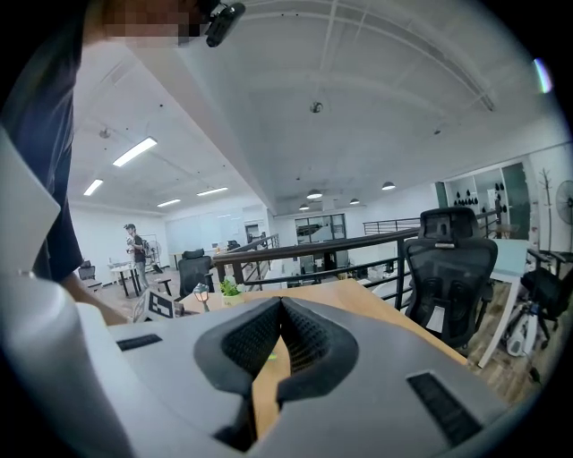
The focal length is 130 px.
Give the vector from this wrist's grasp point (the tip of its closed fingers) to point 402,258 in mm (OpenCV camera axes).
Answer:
(1063, 184, 844)

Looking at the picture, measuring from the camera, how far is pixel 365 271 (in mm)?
7203

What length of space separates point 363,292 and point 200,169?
207.69 inches

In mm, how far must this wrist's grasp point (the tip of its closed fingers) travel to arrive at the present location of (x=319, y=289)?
797

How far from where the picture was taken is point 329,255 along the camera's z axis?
8093 millimetres

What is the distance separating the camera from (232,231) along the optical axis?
513.6 cm

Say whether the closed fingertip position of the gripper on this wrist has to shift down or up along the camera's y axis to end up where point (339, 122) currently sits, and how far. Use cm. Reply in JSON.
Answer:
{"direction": "up", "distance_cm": 264.6}

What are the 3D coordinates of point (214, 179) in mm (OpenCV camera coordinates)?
(-2698, -2091, 4801)

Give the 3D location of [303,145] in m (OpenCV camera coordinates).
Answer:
(0.596, -2.452, 3.396)

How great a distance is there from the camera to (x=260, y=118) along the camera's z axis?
7.605ft

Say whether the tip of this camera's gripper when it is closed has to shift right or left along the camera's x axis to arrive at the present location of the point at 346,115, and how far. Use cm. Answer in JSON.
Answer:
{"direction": "right", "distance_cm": 142.4}

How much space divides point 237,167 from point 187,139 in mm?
2241

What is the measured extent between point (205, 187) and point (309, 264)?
6.716m

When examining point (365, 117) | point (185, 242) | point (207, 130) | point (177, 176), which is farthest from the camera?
point (185, 242)

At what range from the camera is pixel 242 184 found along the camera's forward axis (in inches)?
212.87

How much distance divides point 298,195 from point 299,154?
3.027 metres

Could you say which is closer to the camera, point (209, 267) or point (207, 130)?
point (207, 130)

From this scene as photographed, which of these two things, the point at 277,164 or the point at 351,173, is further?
the point at 351,173

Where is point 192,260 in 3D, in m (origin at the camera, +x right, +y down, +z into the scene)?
(-1.351, 0.426, 1.771)

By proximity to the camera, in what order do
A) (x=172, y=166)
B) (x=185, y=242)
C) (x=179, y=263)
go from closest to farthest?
(x=179, y=263) < (x=172, y=166) < (x=185, y=242)

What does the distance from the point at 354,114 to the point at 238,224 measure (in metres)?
5.054

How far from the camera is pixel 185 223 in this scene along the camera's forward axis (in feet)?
16.392

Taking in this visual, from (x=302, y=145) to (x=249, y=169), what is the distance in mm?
2269

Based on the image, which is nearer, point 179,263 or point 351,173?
point 179,263

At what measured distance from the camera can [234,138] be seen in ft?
4.122

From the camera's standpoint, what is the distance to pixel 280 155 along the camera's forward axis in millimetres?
3785

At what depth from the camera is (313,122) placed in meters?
2.531
